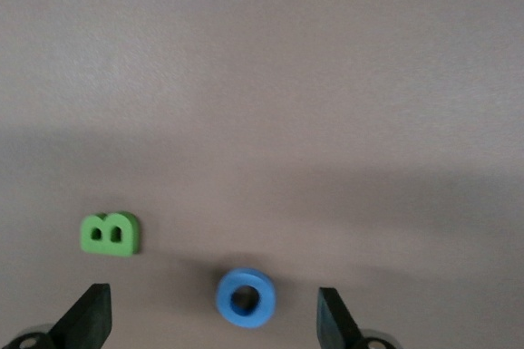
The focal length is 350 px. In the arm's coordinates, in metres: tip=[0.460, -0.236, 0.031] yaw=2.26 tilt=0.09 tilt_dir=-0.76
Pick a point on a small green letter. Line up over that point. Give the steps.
Small green letter: pixel (108, 234)
Going straight down, the gripper lands at: (224, 274)
Error right in the image ≈ -0.067 m
Error up in the image ≈ 0.023 m
Image right, in the arm's axes = (cos(yaw), sin(yaw)) = (cos(2.26), sin(2.26)) = (-0.636, 0.772)
Image up, in the arm's axes = (-sin(yaw), cos(yaw)) = (-0.772, -0.636)
Move = error right × image right + error up × image up = -0.067 × (-0.636, 0.772) + 0.023 × (-0.772, -0.636) = (0.025, -0.066) m
Target = tip + move = (0.460, -0.236) + (0.025, -0.066) = (0.485, -0.302) m
Length of the move = √(0.025² + (-0.066)²) = 0.071 m
Lined up to begin with (within 0.02 m)? 0.071 ≥ 0.02, so no
